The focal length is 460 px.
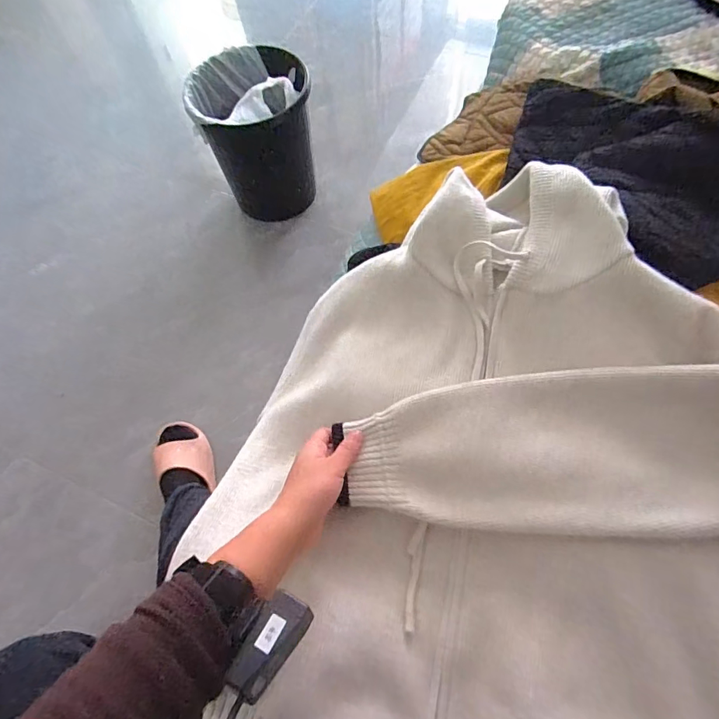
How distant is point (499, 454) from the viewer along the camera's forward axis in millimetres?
448

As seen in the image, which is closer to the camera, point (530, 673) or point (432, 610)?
point (530, 673)

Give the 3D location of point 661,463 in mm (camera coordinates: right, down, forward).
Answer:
(281, 97, 427)

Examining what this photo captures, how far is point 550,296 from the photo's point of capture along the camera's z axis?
49.3 cm

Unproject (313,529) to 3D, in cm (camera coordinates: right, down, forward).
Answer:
(-4.2, 15.5, 41.9)

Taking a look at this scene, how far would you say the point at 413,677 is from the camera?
41.0 centimetres

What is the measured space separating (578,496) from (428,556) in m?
0.157

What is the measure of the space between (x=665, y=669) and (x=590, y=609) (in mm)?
67

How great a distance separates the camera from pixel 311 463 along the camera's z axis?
1.457 feet

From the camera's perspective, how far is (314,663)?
401 mm

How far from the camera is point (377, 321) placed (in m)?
0.551

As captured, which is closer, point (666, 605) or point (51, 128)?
point (666, 605)

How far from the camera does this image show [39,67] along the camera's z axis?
5.405 ft

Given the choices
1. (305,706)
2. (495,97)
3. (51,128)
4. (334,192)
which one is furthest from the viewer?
(51,128)

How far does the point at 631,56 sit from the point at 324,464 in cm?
84.5

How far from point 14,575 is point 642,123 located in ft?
4.296

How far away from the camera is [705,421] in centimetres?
42.2

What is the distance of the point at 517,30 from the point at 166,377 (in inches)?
38.90

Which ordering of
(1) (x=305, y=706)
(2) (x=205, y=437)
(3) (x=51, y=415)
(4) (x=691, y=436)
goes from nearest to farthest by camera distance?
(1) (x=305, y=706), (4) (x=691, y=436), (2) (x=205, y=437), (3) (x=51, y=415)

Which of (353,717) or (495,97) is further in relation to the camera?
(495,97)

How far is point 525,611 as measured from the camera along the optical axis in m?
0.416

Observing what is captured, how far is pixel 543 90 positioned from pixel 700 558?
671mm

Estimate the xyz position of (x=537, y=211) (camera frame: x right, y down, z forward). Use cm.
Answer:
(20.3, -16.9, 52.4)
